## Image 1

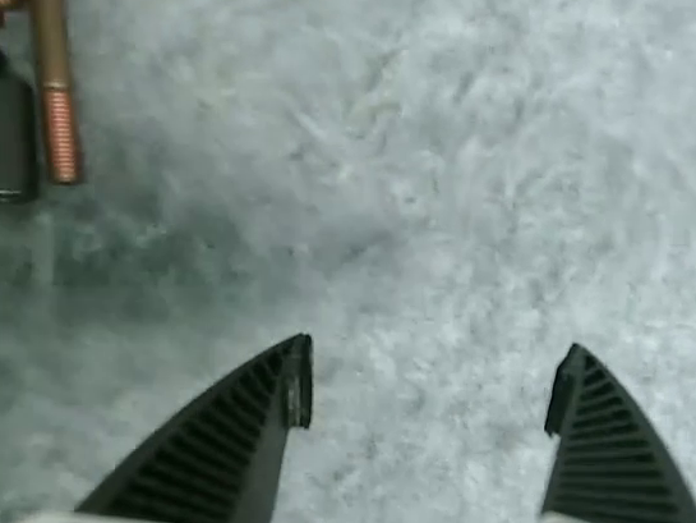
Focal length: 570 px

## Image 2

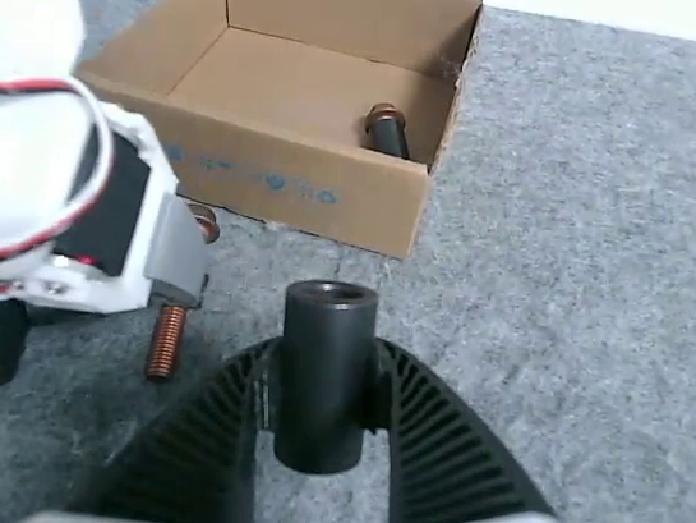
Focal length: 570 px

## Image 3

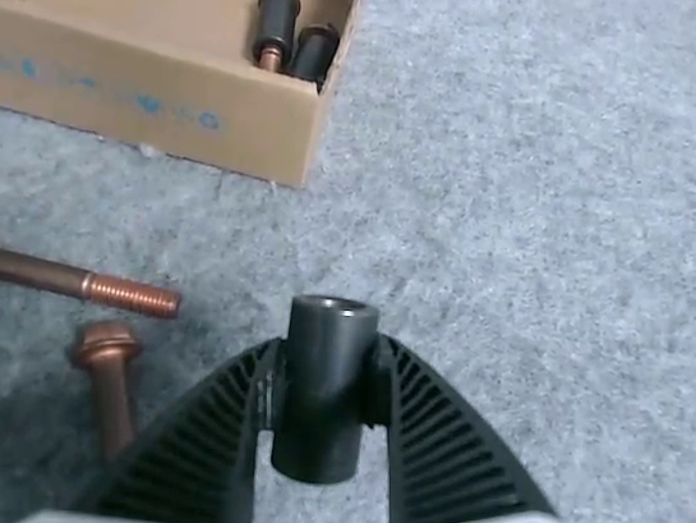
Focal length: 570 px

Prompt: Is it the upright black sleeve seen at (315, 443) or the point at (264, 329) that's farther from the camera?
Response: point at (264, 329)

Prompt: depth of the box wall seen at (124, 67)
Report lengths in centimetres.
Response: 19.8

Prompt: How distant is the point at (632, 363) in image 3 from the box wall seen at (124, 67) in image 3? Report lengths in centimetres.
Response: 21.2

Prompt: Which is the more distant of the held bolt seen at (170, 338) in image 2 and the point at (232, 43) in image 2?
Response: point at (232, 43) in image 2

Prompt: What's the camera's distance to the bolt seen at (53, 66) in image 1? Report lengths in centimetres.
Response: 17.4

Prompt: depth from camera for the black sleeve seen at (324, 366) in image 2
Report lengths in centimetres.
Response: 11.7

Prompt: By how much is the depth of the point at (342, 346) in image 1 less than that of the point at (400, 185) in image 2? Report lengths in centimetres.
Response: 3.8

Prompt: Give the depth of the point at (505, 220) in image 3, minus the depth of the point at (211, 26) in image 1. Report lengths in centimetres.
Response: 6.0

